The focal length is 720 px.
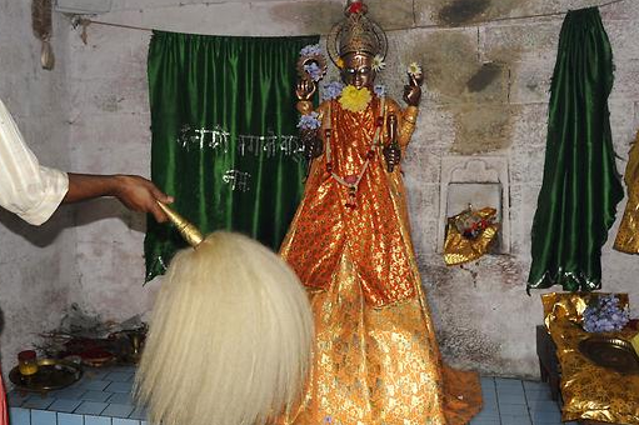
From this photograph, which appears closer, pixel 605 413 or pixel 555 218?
pixel 605 413

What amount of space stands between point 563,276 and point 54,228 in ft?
12.8

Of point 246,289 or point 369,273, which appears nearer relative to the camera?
point 246,289

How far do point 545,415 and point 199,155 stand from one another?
121 inches

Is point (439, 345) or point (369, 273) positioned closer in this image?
point (369, 273)

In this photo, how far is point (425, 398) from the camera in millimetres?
4563

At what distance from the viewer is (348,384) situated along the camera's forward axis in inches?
180

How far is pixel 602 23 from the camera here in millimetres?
5377

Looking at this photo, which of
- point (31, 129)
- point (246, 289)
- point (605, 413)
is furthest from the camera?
point (31, 129)

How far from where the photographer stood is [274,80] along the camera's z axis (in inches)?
219

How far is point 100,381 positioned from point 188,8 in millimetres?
2998

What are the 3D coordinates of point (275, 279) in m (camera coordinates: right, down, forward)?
(-0.19, 0.29, 3.11)

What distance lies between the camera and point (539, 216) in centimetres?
551

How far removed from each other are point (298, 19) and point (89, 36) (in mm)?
1767

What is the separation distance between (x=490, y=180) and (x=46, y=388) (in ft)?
11.6

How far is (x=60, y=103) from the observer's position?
18.8 feet

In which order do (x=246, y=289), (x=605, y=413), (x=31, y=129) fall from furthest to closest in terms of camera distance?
(x=31, y=129)
(x=605, y=413)
(x=246, y=289)

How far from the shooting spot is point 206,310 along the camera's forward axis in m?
2.94

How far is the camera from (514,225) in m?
5.62

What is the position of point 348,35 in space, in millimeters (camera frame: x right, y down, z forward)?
(191, -1221, 4991)

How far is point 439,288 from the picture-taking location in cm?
572

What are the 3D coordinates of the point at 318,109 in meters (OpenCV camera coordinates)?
(-0.02, -0.74, 5.14)

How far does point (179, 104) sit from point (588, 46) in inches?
119
